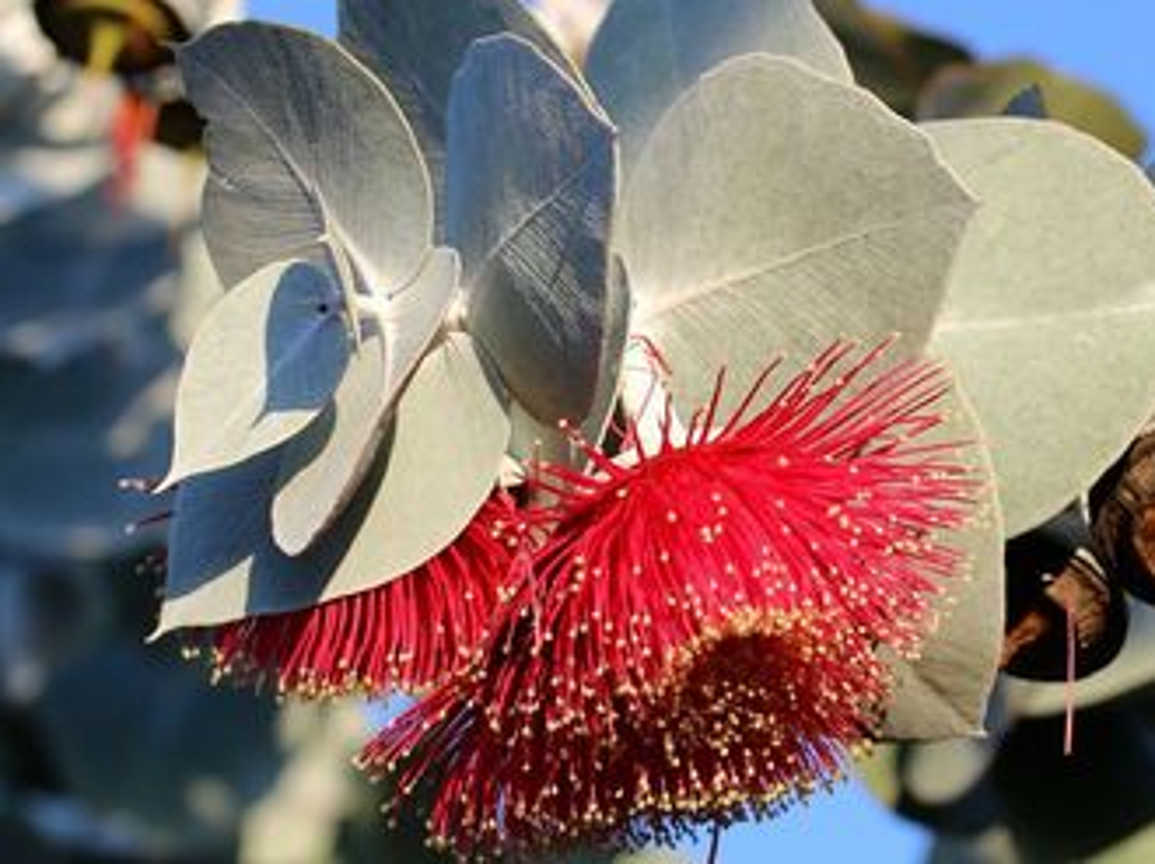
[request] What's the range from the camera to the round gray-green leaf located at (1058,306) in inches? Roughly is fine.
[reply] 22
[request] In this picture, how far from the camera is pixel (771,78) in inches? Roughly is fine.
[reply] 21
[request] What depth would a depth sensor at the camera report for pixel (267,197) in inches? Roughly is fine.
[reply] 22
[request] Where along the depth axis is pixel (418,390), counting from the camera in inches? Roughly is fine.
[reply] 21
[request] If you stretched a string from the round gray-green leaf located at (1058,306) straight to pixel (414,606), how long would it be in inches? Roughly is fine.
[reply] 3
[request] Find the depth of pixel (414,606). I need it in inches. Roughly is fine.
[reply] 22
